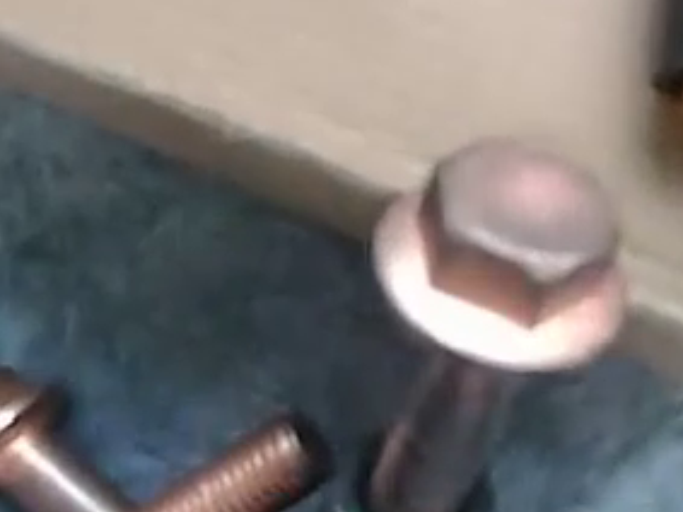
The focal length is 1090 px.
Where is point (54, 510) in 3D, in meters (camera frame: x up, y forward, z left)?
(-0.031, 0.133, 0.035)

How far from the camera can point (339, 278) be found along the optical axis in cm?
14.3

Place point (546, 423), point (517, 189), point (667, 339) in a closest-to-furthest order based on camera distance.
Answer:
point (517, 189) < point (667, 339) < point (546, 423)

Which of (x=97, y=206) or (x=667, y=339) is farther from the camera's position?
(x=97, y=206)

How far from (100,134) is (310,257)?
0.03 metres

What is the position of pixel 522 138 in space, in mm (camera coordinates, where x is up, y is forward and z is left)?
(15, 139, -23)

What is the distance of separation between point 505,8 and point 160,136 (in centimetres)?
4.8

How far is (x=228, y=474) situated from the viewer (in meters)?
0.12

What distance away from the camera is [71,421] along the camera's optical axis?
0.478ft

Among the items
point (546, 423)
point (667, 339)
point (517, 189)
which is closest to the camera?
point (517, 189)

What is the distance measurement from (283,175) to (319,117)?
0.108 ft

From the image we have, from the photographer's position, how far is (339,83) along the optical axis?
0.14m

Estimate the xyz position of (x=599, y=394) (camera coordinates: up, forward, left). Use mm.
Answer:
(-17, 134, -32)

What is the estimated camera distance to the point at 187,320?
0.15 metres

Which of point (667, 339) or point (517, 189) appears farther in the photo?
point (667, 339)

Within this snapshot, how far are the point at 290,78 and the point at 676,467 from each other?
70 mm

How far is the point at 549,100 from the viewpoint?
0.14 metres

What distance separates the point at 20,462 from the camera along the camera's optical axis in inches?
5.26

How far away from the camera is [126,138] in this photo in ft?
0.50

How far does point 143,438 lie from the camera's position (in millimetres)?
144

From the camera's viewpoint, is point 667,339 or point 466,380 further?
point 667,339

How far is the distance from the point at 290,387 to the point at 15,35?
0.06 metres

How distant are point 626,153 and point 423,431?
0.06 m
